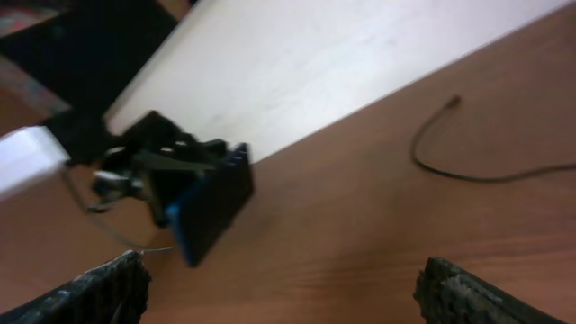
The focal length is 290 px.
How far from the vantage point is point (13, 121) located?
88.0 cm

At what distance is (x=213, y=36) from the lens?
2.061 ft

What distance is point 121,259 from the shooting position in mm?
84

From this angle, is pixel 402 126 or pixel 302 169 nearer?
pixel 402 126

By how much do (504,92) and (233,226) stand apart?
0.565 m

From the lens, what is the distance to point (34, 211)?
2.730 feet

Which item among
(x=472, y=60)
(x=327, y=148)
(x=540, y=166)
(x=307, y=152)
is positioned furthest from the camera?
(x=307, y=152)

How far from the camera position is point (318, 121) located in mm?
717

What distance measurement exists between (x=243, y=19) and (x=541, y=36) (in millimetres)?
507

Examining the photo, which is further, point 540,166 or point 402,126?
point 402,126

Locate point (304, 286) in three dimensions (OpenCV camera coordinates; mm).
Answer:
(27, 177, 410)

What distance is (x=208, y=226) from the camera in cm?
28.7

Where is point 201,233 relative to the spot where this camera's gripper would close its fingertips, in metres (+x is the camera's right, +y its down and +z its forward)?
(-0.080, 0.034, 0.183)

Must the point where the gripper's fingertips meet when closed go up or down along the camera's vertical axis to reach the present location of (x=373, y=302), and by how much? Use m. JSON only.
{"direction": "down", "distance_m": 0.125}

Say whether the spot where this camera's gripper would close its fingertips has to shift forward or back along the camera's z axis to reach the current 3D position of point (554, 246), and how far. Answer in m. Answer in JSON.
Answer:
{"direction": "forward", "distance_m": 0.159}

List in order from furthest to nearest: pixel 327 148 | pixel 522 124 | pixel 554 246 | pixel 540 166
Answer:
pixel 327 148 > pixel 522 124 > pixel 540 166 > pixel 554 246

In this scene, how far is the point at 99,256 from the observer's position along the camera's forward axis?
905 millimetres

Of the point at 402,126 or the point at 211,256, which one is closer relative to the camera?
the point at 402,126

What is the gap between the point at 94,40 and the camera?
0.889 metres

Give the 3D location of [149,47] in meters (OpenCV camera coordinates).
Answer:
(-0.365, -0.307, 0.780)

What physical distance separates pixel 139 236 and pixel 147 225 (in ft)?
0.150

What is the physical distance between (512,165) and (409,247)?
149 millimetres

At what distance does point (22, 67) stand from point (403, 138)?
1187 mm

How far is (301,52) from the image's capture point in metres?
0.607

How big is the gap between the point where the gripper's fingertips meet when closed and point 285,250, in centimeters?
41.4

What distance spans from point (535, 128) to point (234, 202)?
0.364 meters

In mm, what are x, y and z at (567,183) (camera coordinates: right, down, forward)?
(274, 21, 281)
